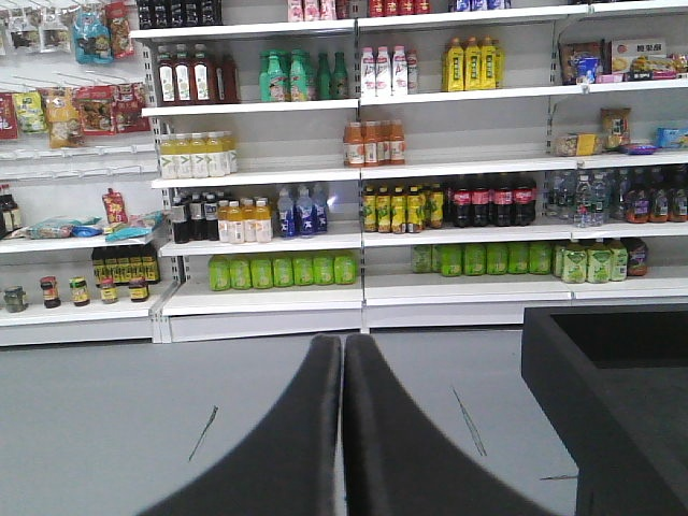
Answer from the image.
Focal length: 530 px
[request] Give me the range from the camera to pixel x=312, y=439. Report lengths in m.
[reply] The depth is 0.076m.
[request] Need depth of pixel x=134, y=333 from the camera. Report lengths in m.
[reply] Somewhere near 2.374m.
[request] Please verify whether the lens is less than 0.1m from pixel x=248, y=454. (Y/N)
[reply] Y.
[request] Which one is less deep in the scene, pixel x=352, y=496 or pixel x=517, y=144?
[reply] It looks like pixel x=352, y=496 is nearer.
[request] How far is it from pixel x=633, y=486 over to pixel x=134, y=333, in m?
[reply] 2.252m or so.
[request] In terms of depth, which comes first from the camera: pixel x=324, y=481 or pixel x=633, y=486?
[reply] Looks like pixel x=324, y=481.
